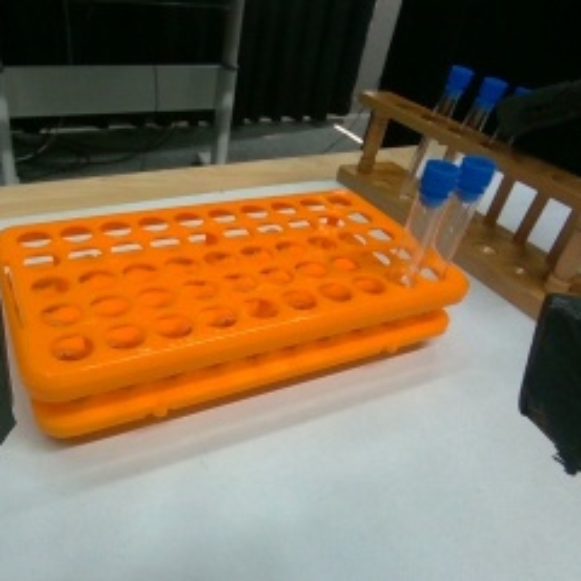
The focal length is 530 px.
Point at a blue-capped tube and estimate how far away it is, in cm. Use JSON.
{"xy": [439, 182], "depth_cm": 24.6}
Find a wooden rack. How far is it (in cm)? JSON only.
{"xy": [524, 272], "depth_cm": 38.1}
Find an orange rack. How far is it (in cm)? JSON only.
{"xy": [182, 306], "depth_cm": 24.9}
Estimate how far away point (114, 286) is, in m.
0.256
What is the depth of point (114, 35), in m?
1.913
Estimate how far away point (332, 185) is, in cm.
50.8
